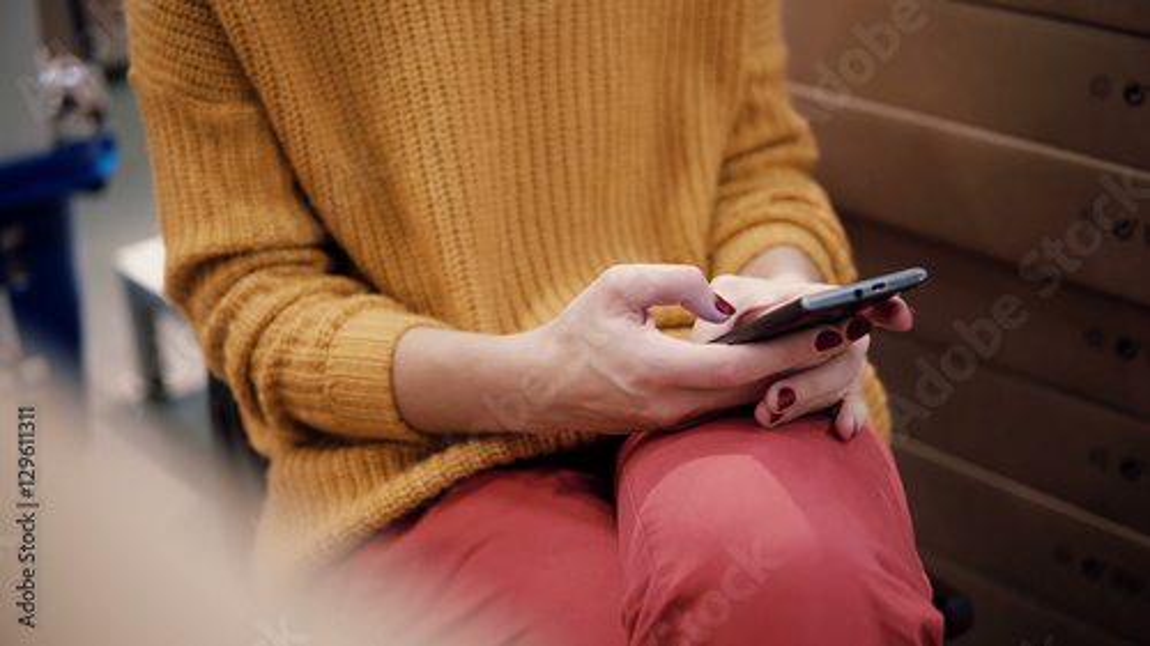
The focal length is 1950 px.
**Which is nearest the camera out of the smartphone at (824, 306) and the sweater cuff at (780, 237)?**
The smartphone.

**Quick one: depth of the red trousers at (658, 550)?**
Approx. 1108 millimetres.

